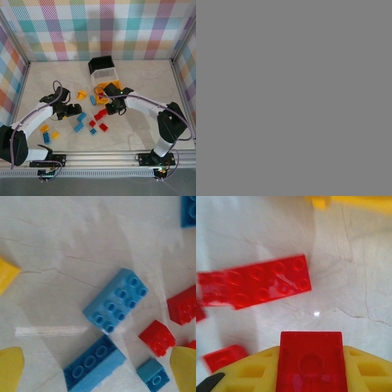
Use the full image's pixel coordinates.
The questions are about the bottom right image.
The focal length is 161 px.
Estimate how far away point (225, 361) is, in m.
0.15
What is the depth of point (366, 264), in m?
0.14
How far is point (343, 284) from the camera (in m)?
0.15
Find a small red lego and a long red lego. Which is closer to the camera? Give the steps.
Small red lego: pixel (311, 351), depth ≈ 7.3 cm
Long red lego: pixel (254, 282), depth ≈ 11.9 cm
Comparison: 7.3 < 11.9
Closer to the camera: small red lego
